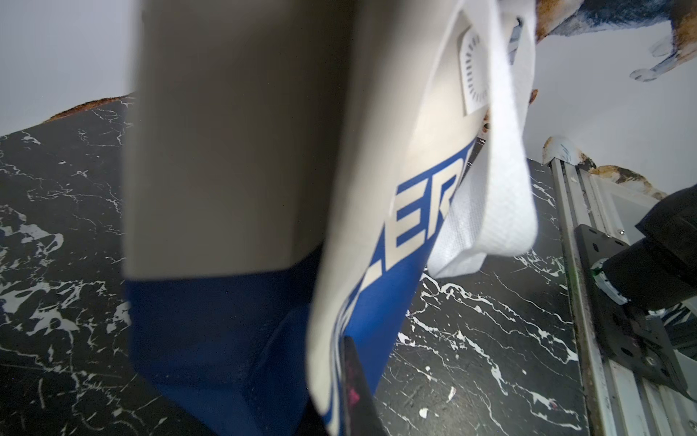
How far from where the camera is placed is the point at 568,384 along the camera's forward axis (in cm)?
23.2

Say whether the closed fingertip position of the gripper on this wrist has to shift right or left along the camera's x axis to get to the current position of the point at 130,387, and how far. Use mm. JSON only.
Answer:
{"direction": "left", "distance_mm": 150}

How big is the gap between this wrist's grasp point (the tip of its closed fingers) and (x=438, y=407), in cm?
16.8

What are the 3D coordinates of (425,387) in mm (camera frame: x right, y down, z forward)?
(73, 141, 210)

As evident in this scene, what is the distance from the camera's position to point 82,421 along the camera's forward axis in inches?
6.24

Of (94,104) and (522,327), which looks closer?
(522,327)

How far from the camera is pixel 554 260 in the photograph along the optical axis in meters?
0.333

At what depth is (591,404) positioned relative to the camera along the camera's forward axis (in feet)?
0.737

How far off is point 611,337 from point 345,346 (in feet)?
1.148

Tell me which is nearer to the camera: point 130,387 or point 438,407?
point 130,387

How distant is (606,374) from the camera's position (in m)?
0.244

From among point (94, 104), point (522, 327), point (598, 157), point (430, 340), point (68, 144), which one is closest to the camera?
point (430, 340)

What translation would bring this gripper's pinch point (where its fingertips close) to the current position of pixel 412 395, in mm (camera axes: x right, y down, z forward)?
(60, 93, 108)

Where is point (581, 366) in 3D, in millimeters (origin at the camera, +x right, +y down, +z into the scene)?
(244, 145, 246)

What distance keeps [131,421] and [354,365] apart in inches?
7.47

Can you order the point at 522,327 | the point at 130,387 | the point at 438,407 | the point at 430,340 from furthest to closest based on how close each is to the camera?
the point at 522,327
the point at 430,340
the point at 438,407
the point at 130,387

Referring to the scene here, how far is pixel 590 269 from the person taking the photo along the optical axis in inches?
12.64

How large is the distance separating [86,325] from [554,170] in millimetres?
722

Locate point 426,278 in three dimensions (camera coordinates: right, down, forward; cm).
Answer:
(9.7, 7.0, 27.8)

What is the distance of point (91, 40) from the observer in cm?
35.6

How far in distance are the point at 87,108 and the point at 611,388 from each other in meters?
0.722

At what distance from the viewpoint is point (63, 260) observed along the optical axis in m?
0.217

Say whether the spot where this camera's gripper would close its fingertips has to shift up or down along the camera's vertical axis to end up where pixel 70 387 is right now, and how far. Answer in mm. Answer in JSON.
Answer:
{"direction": "down", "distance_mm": 62}

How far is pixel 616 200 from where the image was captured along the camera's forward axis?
448mm

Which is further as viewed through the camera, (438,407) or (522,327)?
(522,327)

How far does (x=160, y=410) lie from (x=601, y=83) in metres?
0.723

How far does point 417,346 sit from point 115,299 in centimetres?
26.9
